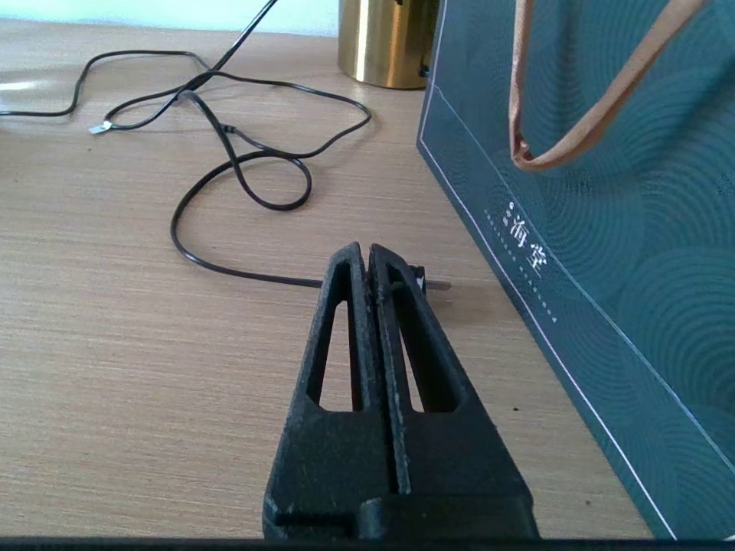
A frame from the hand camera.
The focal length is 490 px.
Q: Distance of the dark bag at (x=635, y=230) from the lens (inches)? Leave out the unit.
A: 7.8
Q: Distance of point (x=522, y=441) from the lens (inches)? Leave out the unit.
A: 9.2
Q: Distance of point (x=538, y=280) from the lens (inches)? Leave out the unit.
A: 10.3
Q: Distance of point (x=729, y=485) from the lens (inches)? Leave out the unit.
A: 6.9
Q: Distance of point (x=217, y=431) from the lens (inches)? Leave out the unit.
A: 8.7
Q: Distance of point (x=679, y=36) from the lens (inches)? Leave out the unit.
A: 6.7
